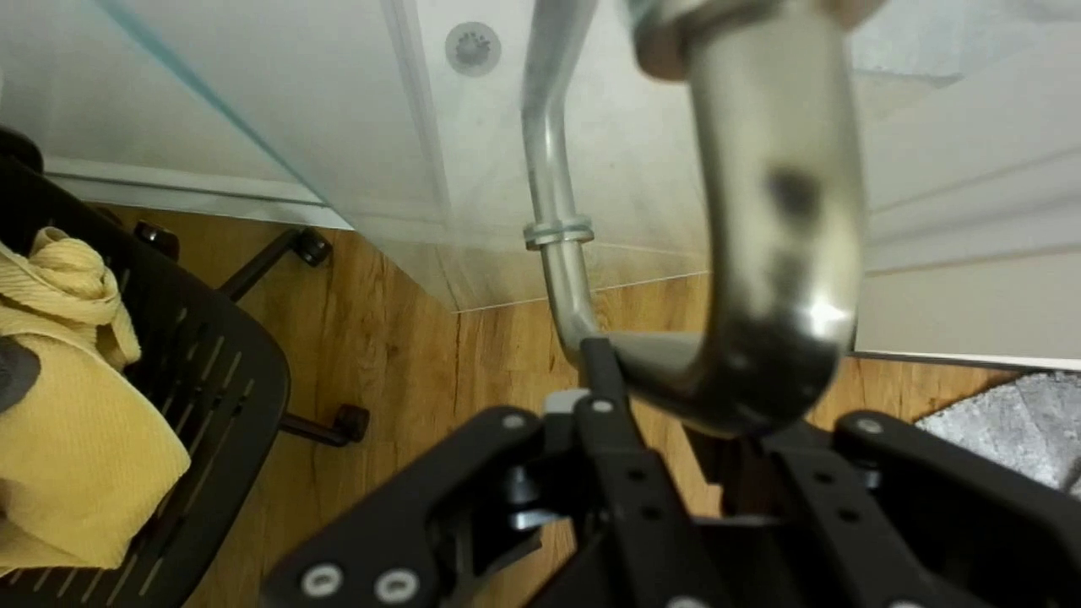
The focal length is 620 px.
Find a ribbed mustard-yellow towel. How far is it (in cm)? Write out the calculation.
Pixel: (95, 461)
Opposite edges: (95, 252), (95, 567)
Size in pixels = 567 - 252 = 315 px
Actual size ≈ 32.2 cm
Distance from the camera = focal length × actual size / size in pixels = 620 × 32.2 / 315 = 63.4 cm
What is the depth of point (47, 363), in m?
0.607
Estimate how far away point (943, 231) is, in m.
0.907
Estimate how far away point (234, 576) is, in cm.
112.0
